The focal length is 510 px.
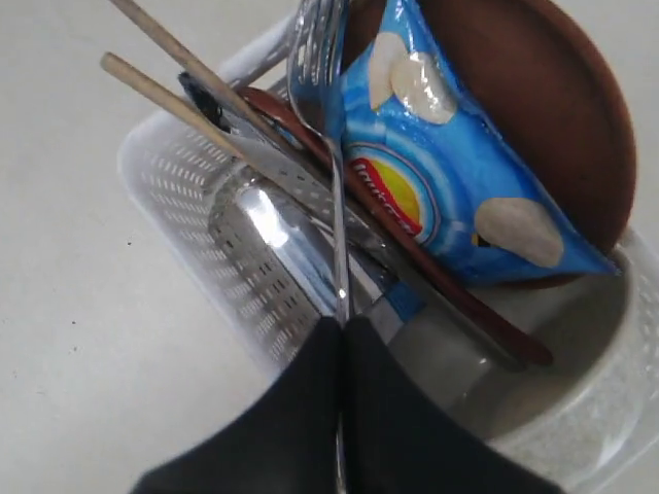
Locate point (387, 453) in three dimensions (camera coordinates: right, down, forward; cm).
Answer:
(0.7, 2.8, 6.4)

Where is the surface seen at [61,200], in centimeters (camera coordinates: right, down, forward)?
(-14.8, -1.5, 28.4)

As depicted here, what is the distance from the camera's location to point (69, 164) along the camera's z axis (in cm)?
28.5

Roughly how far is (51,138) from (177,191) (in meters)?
0.101

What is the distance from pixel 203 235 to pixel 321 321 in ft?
0.420

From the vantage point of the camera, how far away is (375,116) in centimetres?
19.9

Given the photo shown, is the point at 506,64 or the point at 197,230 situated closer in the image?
the point at 506,64

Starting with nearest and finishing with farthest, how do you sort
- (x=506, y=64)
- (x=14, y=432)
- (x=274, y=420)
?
(x=274, y=420) < (x=506, y=64) < (x=14, y=432)

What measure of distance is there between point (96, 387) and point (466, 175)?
225mm

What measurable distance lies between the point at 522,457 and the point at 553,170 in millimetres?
98

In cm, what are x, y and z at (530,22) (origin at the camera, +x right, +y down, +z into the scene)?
(6.4, -6.5, 16.3)

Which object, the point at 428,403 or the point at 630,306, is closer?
the point at 428,403

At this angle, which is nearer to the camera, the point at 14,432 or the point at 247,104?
the point at 247,104

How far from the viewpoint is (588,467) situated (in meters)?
0.169

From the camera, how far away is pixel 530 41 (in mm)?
167

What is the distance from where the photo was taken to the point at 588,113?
0.163 metres

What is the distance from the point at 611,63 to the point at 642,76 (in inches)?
0.76

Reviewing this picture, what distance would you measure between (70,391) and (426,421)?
26.2cm

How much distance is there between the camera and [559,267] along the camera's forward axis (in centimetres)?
18.9

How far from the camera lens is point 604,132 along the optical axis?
161mm

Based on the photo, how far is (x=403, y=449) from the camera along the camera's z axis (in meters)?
0.065

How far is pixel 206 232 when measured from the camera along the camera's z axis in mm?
235

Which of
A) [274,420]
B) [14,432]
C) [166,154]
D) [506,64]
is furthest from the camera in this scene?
[14,432]
